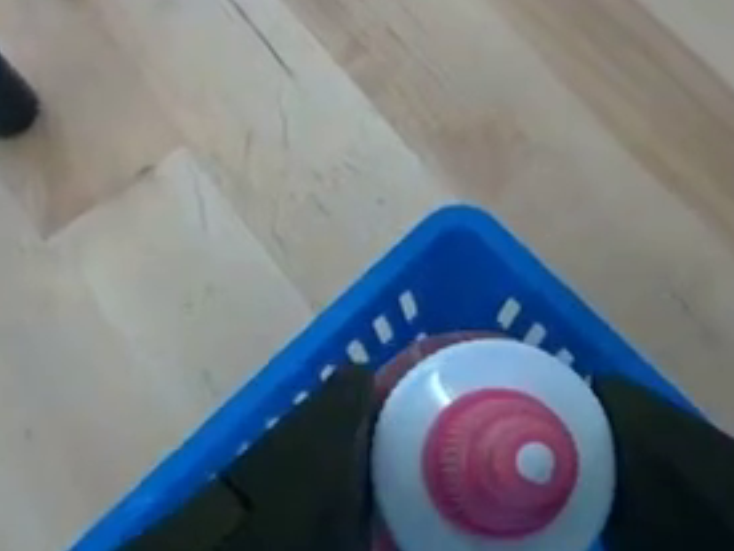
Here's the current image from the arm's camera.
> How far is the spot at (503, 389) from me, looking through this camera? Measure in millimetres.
approx. 89 millimeters
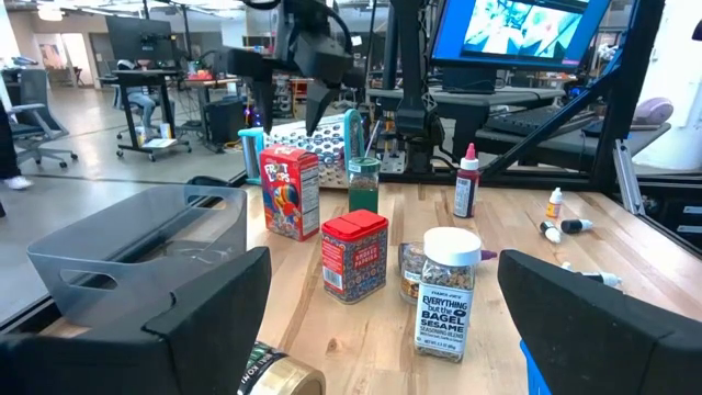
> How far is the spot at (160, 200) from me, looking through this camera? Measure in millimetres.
approx. 498 millimeters
